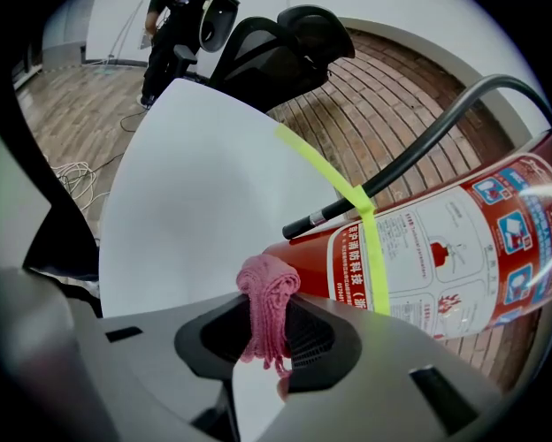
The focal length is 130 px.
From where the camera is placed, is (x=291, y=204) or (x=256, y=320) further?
(x=291, y=204)

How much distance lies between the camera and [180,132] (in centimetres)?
16.8

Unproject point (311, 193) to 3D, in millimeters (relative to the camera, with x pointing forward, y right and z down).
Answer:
(367, 100, -78)

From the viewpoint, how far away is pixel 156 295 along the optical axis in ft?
0.317

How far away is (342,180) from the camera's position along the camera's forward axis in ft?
0.288

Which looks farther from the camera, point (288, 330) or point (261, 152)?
point (261, 152)

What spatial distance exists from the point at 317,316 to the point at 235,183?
205mm

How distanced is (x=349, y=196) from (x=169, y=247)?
0.181 m

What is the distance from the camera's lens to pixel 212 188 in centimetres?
18.0

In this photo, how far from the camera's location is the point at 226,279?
153 millimetres

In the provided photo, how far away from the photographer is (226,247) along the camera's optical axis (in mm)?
166

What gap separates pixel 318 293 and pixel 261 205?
0.560ft

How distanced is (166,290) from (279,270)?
0.123 meters

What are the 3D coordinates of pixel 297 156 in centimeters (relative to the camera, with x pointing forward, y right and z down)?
(39.6, 6.8, -20.3)

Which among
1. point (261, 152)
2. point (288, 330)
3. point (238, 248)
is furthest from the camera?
point (261, 152)

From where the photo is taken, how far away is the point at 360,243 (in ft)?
0.285

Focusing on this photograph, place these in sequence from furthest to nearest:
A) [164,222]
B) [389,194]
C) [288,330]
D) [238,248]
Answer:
[389,194]
[238,248]
[164,222]
[288,330]

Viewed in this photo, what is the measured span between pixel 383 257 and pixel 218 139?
28.3 cm

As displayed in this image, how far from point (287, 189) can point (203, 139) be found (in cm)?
19.1

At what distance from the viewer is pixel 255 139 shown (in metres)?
0.284

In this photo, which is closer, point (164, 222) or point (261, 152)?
point (164, 222)

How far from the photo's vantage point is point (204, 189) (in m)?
0.171

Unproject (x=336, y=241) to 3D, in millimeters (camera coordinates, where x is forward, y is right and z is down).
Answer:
(104, 49, 17)
